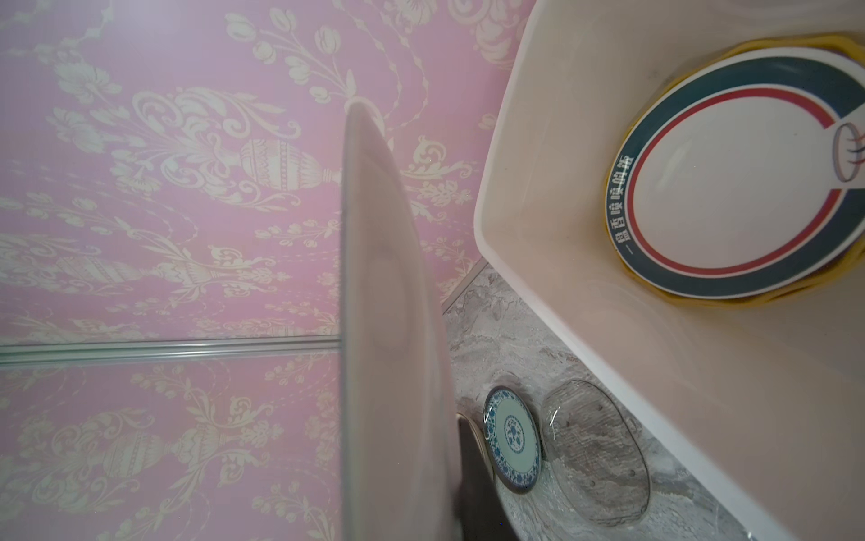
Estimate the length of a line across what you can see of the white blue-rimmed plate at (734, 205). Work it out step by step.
Physical size ≈ 17.7 cm
Opposite edges: (735, 56), (735, 298)
Size in the image = 298 − 56 = 242 px
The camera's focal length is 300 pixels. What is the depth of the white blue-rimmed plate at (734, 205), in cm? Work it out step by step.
Distance from the camera = focal length × physical size ÷ size in the image = 300 × 17.7 ÷ 242 = 21.9 cm
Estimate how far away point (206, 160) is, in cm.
37.7
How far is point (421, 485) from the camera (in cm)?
6.8
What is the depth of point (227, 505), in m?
0.664
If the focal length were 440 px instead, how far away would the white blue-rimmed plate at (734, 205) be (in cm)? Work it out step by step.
Distance from the camera = focal length × physical size ÷ size in the image = 440 × 17.7 ÷ 242 = 32.2 cm
